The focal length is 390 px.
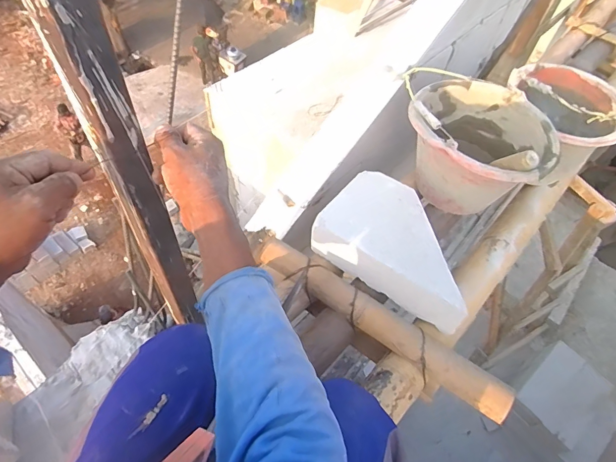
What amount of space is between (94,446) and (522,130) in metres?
0.940

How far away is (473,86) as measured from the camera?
882 millimetres

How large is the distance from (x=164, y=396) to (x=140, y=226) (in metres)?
0.220

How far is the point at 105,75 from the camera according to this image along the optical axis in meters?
0.332

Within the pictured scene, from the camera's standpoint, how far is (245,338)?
32.1 centimetres

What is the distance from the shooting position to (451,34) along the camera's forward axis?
100.2 centimetres

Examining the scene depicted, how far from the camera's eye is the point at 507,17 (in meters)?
1.280

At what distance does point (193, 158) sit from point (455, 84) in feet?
2.369

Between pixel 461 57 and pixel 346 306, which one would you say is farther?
pixel 461 57

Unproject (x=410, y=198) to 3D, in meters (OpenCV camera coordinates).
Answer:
(0.206, -0.066, 0.791)

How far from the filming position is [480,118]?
91.7cm

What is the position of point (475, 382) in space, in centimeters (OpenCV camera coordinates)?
(27.9, 25.3, 65.6)

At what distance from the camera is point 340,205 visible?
0.776m

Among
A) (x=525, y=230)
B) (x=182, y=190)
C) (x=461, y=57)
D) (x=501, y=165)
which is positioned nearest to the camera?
(x=182, y=190)

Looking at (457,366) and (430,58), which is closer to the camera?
(457,366)

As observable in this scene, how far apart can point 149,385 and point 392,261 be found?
1.415 ft

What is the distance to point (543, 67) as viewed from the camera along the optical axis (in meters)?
0.970

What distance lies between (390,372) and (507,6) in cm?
120.0

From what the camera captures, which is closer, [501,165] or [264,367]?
[264,367]

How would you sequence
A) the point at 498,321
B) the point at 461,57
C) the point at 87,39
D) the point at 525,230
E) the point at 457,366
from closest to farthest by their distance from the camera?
the point at 87,39
the point at 457,366
the point at 525,230
the point at 461,57
the point at 498,321

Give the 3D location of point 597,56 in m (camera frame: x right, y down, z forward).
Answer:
(1.056, -0.634, 1.430)

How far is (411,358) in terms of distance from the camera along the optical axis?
26.76 inches

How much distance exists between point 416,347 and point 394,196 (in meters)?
0.295
